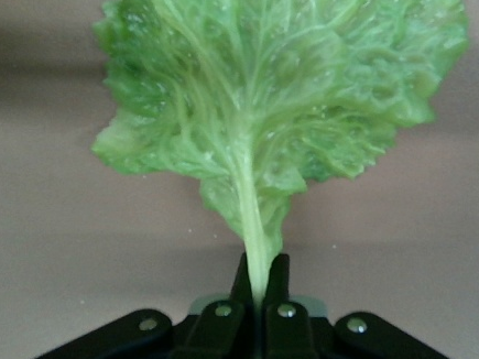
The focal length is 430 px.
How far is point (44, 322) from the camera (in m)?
0.175
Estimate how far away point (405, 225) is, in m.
0.162
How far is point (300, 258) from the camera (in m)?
0.165
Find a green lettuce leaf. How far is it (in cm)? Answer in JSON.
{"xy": [284, 26], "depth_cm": 12.4}
